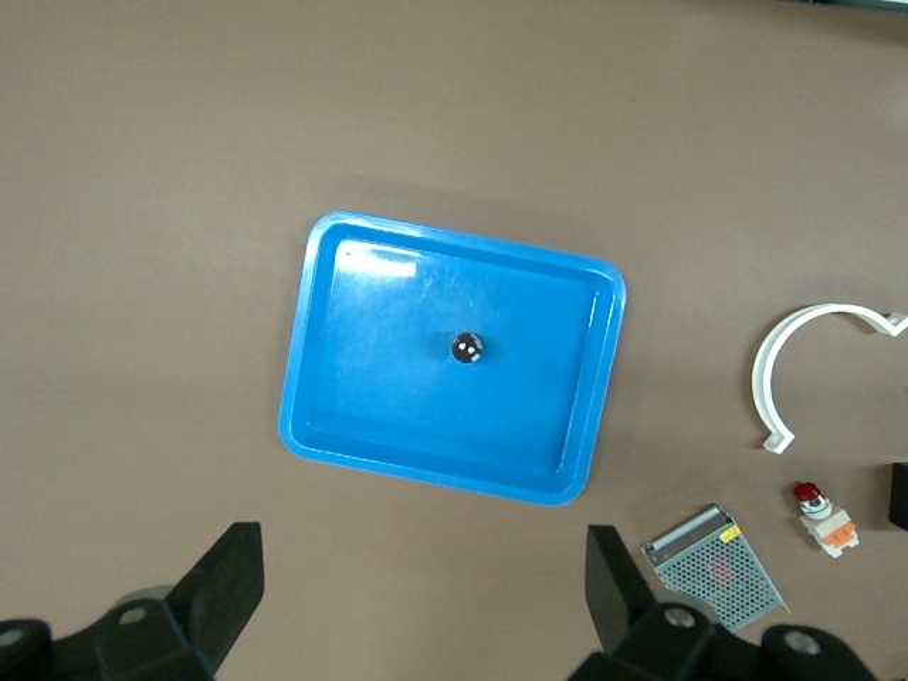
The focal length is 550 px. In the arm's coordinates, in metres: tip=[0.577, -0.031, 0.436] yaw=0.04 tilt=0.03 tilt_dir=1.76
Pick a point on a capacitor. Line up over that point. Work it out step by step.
Capacitor: at (467, 346)
Where the gripper would land: (452, 381)
Offset right in the picture: about 0.017 m
Offset up in the picture: about 0.040 m
Picture right, in the arm's axes = (cos(yaw), sin(yaw)) = (cos(0.04), sin(0.04)) = (0.999, 0.040)
Picture up, in the arm's axes = (-sin(yaw), cos(yaw)) = (-0.040, 0.999)
Move = offset right * picture right + offset up * picture up = 0.017 * (0.999, 0.040) + 0.040 * (-0.040, 0.999) = (0.015, 0.041) m
New position = tip + move = (0.577, -0.031) + (0.015, 0.041) = (0.592, 0.010) m
Length of the move = sqrt(0.015^2 + 0.041^2) = 0.044 m
Lined up to begin with (within 0.02 m)? 0.044 >= 0.02, so no
